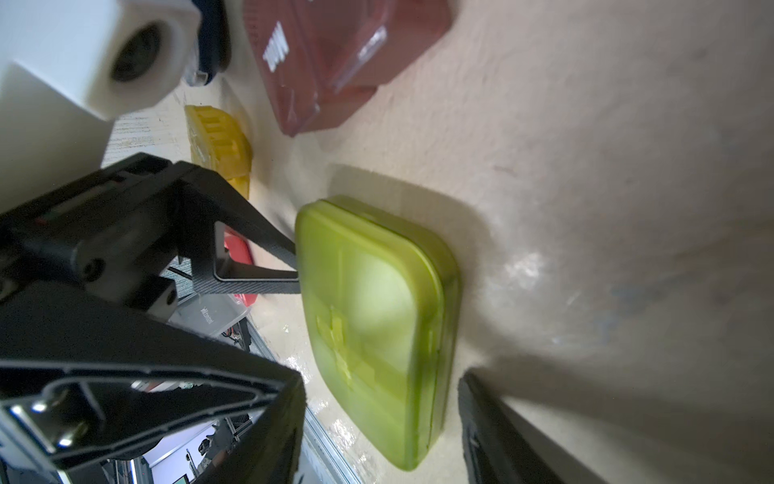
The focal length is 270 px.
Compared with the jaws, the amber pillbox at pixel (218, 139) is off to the left.
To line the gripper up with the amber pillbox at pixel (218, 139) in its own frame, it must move 6.5 cm up.
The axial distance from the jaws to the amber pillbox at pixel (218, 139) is 10.8 cm.
